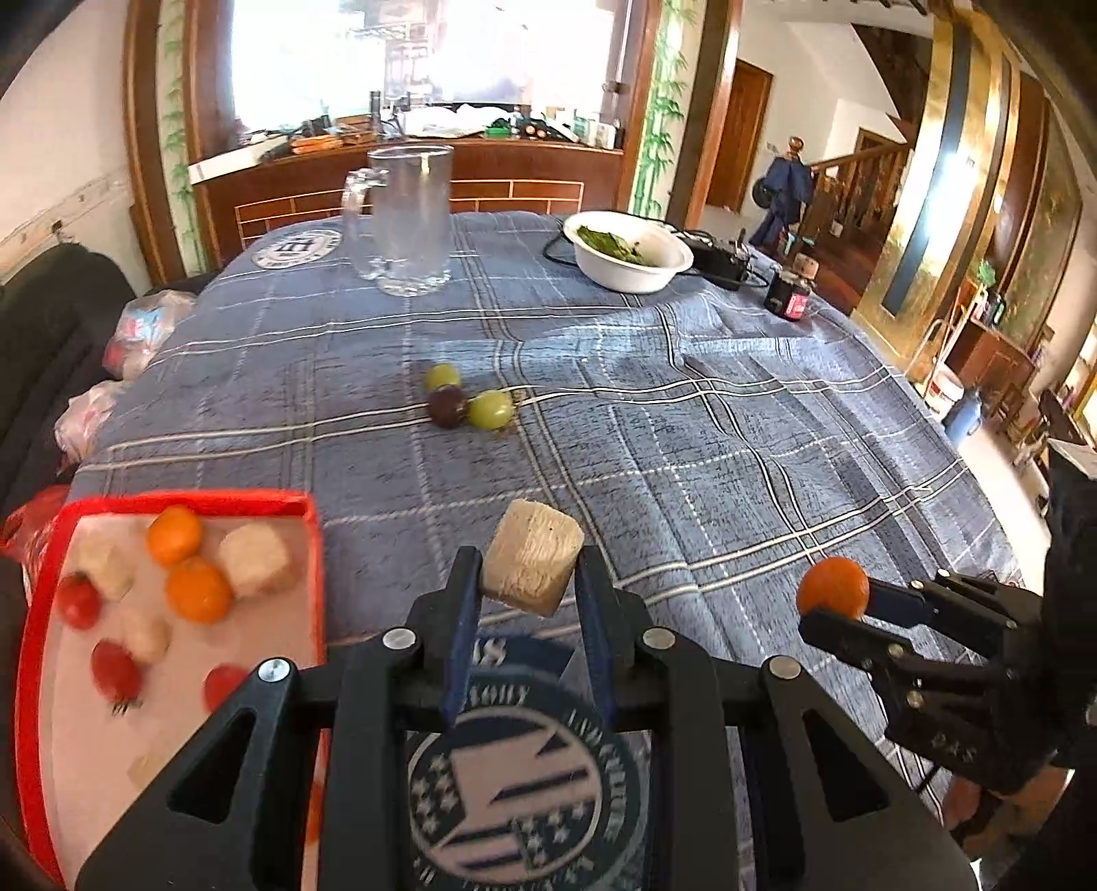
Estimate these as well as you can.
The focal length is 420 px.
Who's farther from the camera here, the dark purple fruit or the beige cube located at (535, 545)? The dark purple fruit.
What gripper opening do I need for the beige cube located at (535, 545)? 2.3 cm.
